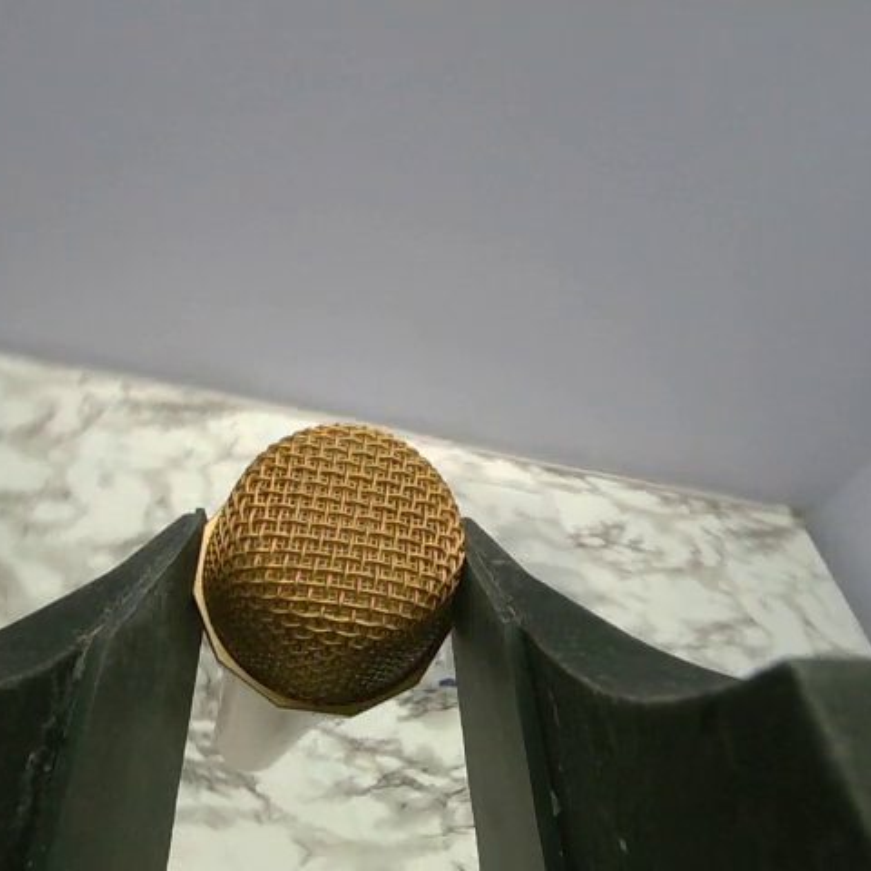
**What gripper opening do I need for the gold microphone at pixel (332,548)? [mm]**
45

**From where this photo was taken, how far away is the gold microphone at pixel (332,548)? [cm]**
11.9

